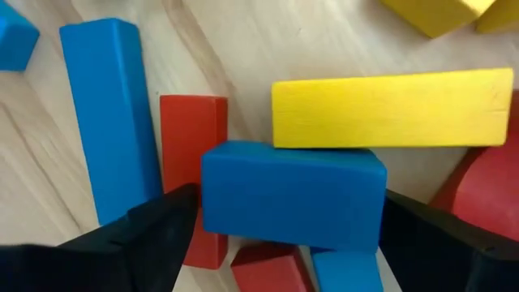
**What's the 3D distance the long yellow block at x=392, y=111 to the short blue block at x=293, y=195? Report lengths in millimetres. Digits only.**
40

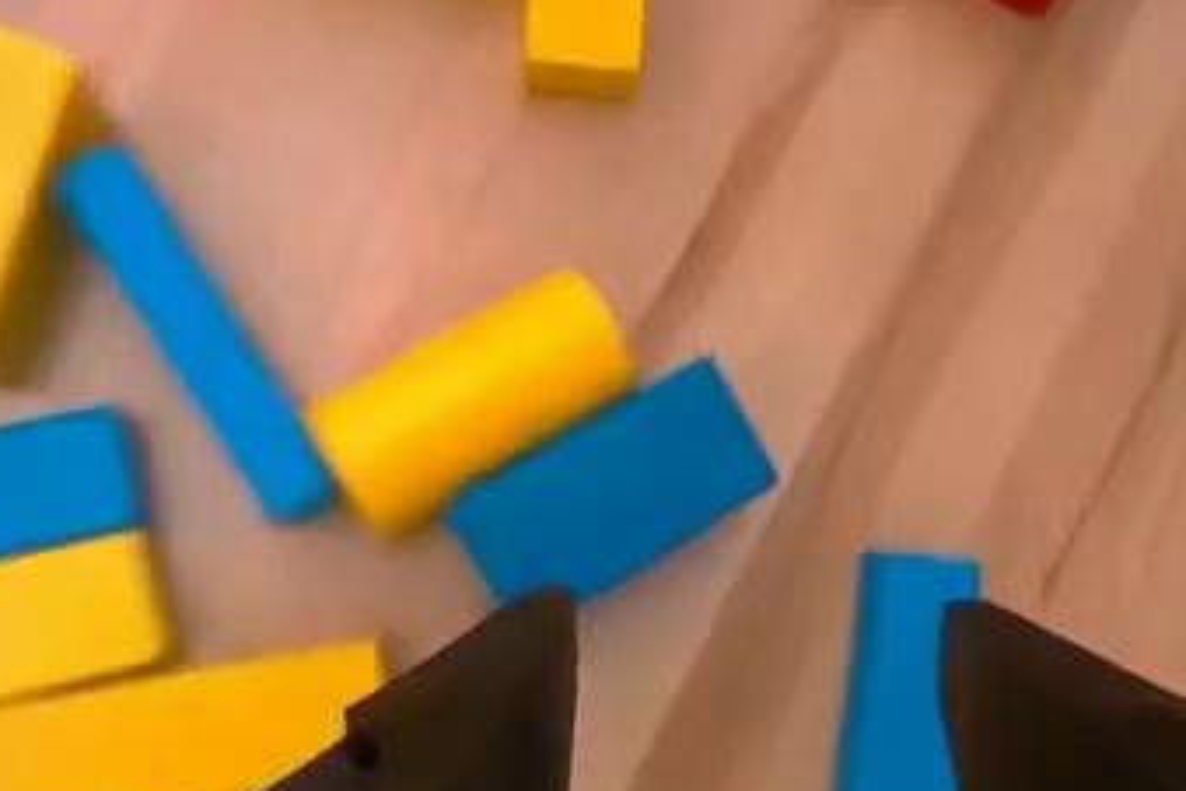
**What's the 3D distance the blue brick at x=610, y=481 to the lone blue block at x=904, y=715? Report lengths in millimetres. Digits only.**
86

